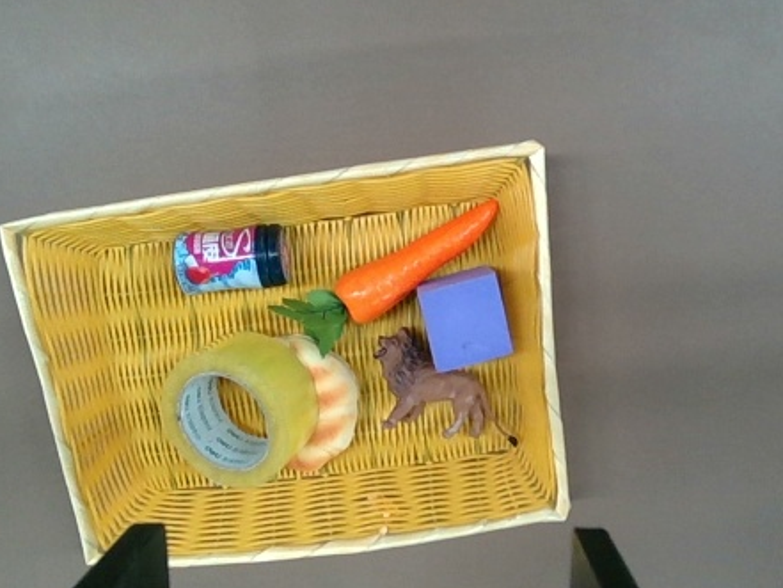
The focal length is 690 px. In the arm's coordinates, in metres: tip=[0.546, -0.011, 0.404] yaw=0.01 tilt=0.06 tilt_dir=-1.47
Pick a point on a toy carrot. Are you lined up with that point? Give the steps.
Toy carrot: pixel (375, 286)
Where the gripper would land: (399, 286)
Error right in the picture: about -0.019 m
Error up in the picture: about 0.000 m
Picture right, in the arm's axes = (cos(yaw), sin(yaw)) = (cos(0.01), sin(0.01)) = (1.000, 0.010)
Picture up, in the arm's axes = (-sin(yaw), cos(yaw)) = (-0.010, 1.000)
Move = error right * picture right + error up * picture up = -0.019 * (1.000, 0.010) + 0.000 * (-0.010, 1.000) = (-0.019, 0.000) m
Target = tip + move = (0.546, -0.011) + (-0.019, 0.000) = (0.527, -0.011) m
Length of the move = sqrt((-0.019)^2 + 0.000^2) = 0.019 m
Lined up (within 0.02 m)? 0.019 < 0.02, so yes
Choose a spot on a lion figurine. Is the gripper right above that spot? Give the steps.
Lion figurine: pixel (411, 375)
Where the gripper would land: (399, 286)
Error right in the picture: about 0.007 m
Error up in the picture: about -0.073 m
Picture right, in the arm's axes = (cos(yaw), sin(yaw)) = (cos(0.01), sin(0.01)) = (1.000, 0.010)
Picture up, in the arm's axes = (-sin(yaw), cos(yaw)) = (-0.010, 1.000)
Move = error right * picture right + error up * picture up = 0.007 * (1.000, 0.010) + (-0.073) * (-0.010, 1.000) = (0.008, -0.073) m
Target = tip + move = (0.546, -0.011) + (0.008, -0.073) = (0.554, -0.084) m
Length of the move = sqrt(0.008^2 + (-0.073)^2) = 0.073 m
Lined up (within 0.02 m)? 0.073 >= 0.02, so no
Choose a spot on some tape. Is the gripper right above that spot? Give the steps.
Tape: pixel (229, 455)
Where the gripper would land: (399, 286)
Error right in the picture: about -0.136 m
Error up in the picture: about -0.133 m
Picture right, in the arm's axes = (cos(yaw), sin(yaw)) = (cos(0.01), sin(0.01)) = (1.000, 0.010)
Picture up, in the arm's axes = (-sin(yaw), cos(yaw)) = (-0.010, 1.000)
Move = error right * picture right + error up * picture up = -0.136 * (1.000, 0.010) + (-0.133) * (-0.010, 1.000) = (-0.135, -0.134) m
Target = tip + move = (0.546, -0.011) + (-0.135, -0.134) = (0.411, -0.145) m
Length of the move = sqrt((-0.135)^2 + (-0.134)^2) = 0.190 m
Lined up (within 0.02 m)? 0.190 >= 0.02, so no
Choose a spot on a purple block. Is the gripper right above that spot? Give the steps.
Purple block: pixel (462, 304)
Where the gripper would land: (399, 286)
Error right in the picture: about 0.046 m
Error up in the picture: about -0.010 m
Picture right, in the arm's axes = (cos(yaw), sin(yaw)) = (cos(0.01), sin(0.01)) = (1.000, 0.010)
Picture up, in the arm's axes = (-sin(yaw), cos(yaw)) = (-0.010, 1.000)
Move = error right * picture right + error up * picture up = 0.046 * (1.000, 0.010) + (-0.010) * (-0.010, 1.000) = (0.046, -0.010) m
Target = tip + move = (0.546, -0.011) + (0.046, -0.010) = (0.592, -0.021) m
Length of the move = sqrt(0.046^2 + (-0.010)^2) = 0.047 m
Lined up (within 0.02 m)? 0.047 >= 0.02, so no
